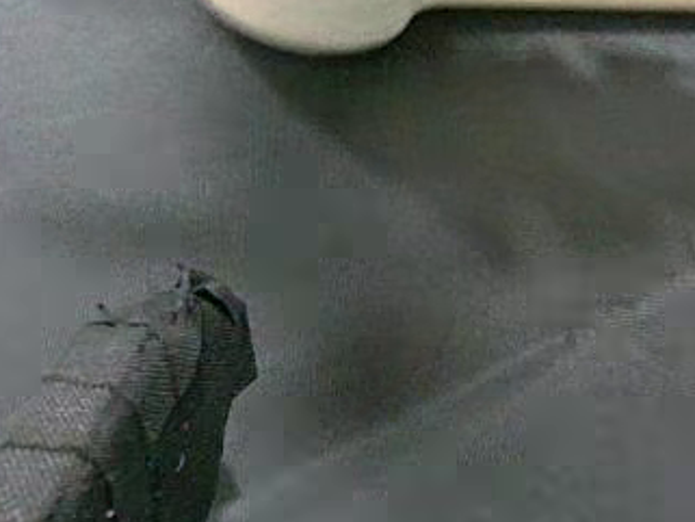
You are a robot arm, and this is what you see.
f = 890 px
Question: From this vantage point, how far off is pixel [611, 360]?
Answer: 15.6 centimeters

Question: From this vantage point, how far off is pixel [349, 11]?
Answer: 18.8 centimeters

Question: From this vantage point, how far off is pixel [527, 163]?
Answer: 18.9 centimeters

